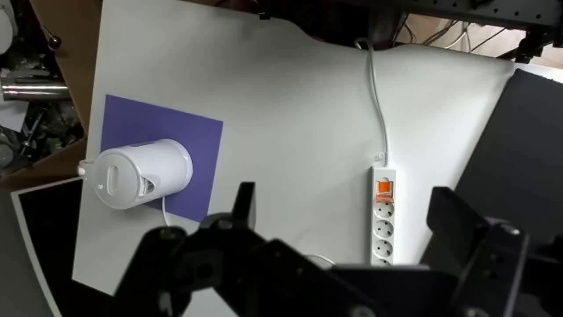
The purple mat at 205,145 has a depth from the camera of 0.775 metres.
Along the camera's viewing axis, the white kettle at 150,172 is 0.642 metres out.
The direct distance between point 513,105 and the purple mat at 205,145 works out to 0.647 metres.
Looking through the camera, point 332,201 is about 0.722 metres away.
